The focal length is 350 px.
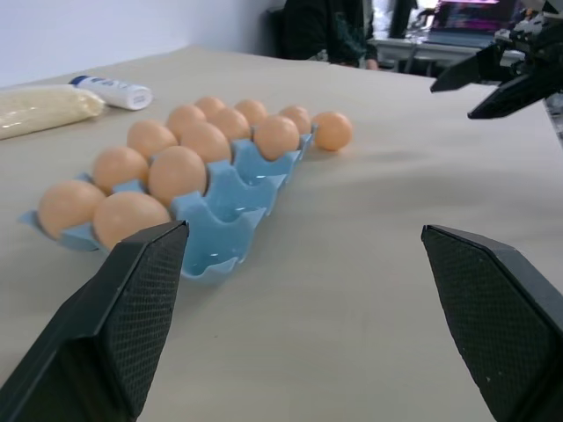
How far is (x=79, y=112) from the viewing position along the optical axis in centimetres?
44.1

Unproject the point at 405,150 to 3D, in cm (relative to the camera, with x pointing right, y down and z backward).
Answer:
(13.4, -6.6, -36.9)

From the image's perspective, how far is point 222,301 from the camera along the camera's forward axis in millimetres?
194

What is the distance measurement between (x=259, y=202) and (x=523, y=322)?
18.7cm

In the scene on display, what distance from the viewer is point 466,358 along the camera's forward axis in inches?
3.16

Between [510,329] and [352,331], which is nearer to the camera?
[510,329]

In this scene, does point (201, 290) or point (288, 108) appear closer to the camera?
point (201, 290)

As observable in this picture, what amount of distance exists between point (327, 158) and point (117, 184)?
0.658 feet

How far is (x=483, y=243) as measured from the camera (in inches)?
3.07

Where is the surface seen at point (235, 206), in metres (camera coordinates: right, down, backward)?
(-0.031, -0.004, -0.238)

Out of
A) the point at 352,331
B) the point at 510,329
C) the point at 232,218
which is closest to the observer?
the point at 510,329

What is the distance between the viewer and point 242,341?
6.73 inches

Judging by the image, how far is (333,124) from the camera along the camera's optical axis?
0.344 m

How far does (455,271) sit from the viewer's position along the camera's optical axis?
86 millimetres

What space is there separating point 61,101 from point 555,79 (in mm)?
524

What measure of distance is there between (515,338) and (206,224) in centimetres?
17.0

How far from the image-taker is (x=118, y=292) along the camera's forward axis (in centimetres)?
6.3

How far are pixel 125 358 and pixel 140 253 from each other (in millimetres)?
21

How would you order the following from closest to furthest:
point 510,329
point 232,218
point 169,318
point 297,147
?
point 510,329 → point 169,318 → point 232,218 → point 297,147

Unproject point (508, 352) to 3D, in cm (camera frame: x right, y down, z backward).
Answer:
(4.4, 2.7, -6.6)

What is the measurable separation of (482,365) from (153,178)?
0.696ft

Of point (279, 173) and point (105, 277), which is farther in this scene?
point (279, 173)

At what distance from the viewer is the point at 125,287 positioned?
65mm
